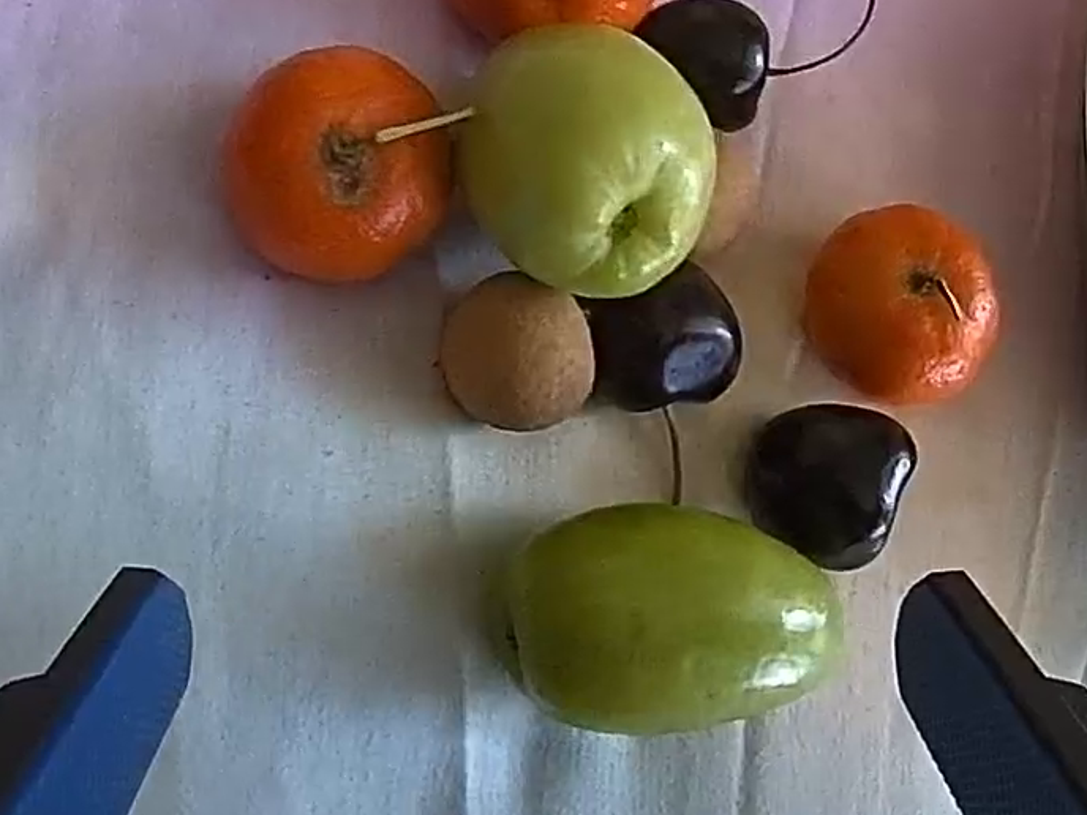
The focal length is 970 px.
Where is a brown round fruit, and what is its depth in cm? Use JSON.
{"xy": [519, 348], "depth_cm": 14.4}
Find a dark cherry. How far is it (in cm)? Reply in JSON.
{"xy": [825, 476], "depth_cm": 15.2}
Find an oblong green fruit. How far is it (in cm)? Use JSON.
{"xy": [650, 618], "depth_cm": 12.9}
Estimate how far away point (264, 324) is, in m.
0.150
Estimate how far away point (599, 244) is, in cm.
13.0
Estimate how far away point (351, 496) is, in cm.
14.7
